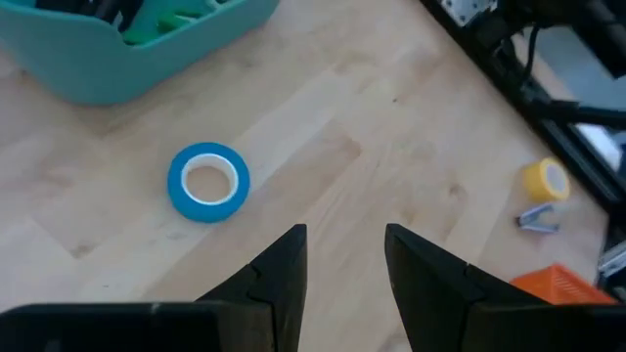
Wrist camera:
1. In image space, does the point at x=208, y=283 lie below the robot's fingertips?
Yes
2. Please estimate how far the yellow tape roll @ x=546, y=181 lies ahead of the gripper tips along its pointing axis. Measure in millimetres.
312 mm
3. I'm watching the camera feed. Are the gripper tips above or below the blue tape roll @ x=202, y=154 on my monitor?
Below
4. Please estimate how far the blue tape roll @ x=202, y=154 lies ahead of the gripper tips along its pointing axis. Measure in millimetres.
145 mm
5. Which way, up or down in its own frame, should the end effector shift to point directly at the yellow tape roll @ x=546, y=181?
Down
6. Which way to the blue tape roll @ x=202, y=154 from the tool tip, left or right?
Left
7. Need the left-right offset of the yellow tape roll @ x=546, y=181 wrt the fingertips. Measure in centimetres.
Right 30.8 cm
